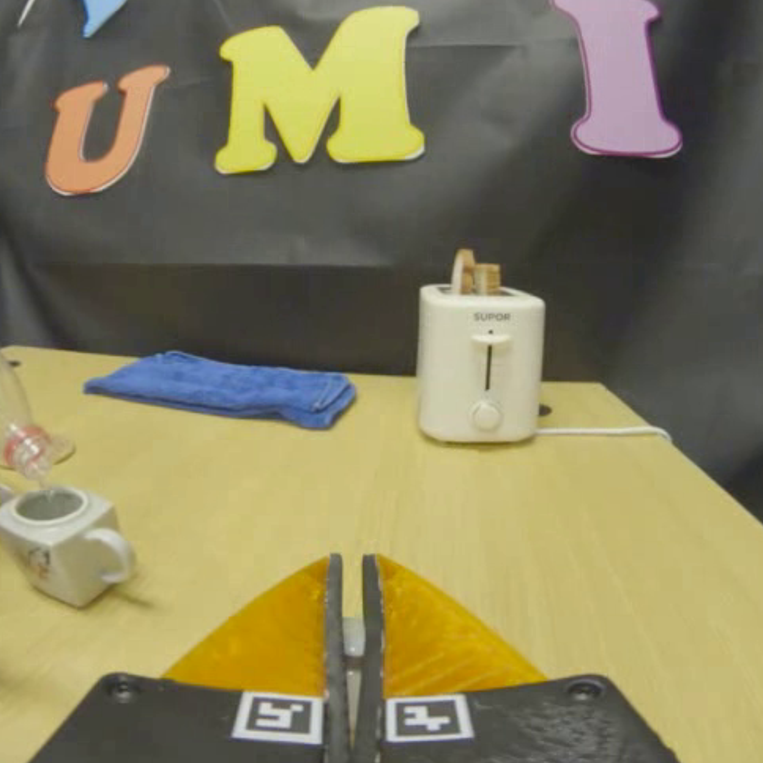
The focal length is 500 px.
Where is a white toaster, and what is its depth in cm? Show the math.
Position in the image: (476, 328)
Endpoints: (418, 359), (541, 364)
Apparent size = √((541 - 418)² + (364 - 359)²) = 123 px
Real size ≈ 12.2 cm
Depth = focal length · real size / apparent size = 500 · 12.2 / 123 = 49.6 cm
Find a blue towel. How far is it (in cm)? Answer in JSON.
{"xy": [175, 379], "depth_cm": 64.6}
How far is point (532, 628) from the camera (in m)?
0.210
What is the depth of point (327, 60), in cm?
67.1
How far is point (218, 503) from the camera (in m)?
0.360
